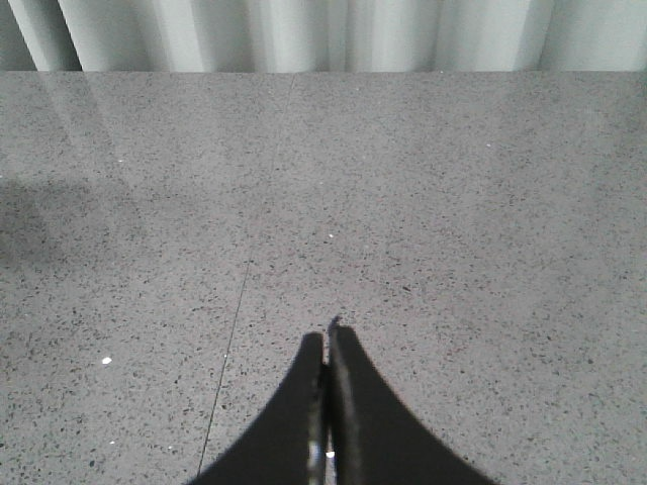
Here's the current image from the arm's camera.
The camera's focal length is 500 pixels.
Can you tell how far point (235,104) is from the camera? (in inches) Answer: 23.0 inches
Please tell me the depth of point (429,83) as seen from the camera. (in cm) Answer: 61.0 centimeters
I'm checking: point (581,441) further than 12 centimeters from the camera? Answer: Yes
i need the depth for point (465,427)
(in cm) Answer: 29.4 centimeters
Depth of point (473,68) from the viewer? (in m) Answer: 0.645 meters
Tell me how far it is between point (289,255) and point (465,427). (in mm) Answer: 180 millimeters
